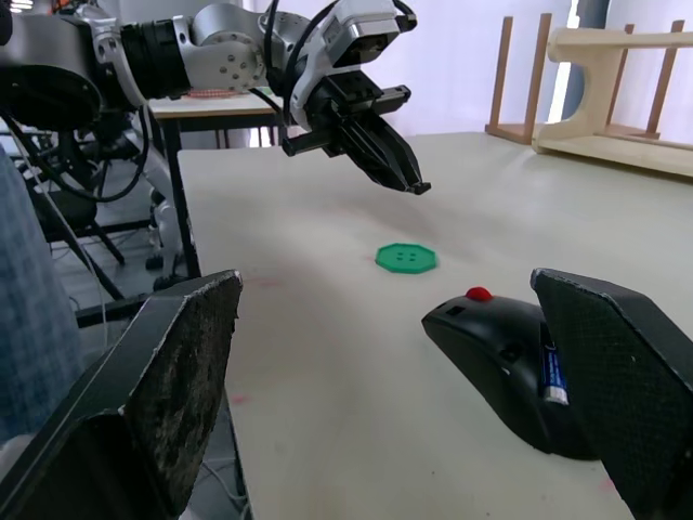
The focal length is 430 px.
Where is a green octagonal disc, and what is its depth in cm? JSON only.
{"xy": [407, 259], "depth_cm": 32.9}
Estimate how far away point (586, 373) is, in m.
0.080
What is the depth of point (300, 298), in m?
0.282
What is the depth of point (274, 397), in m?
0.199
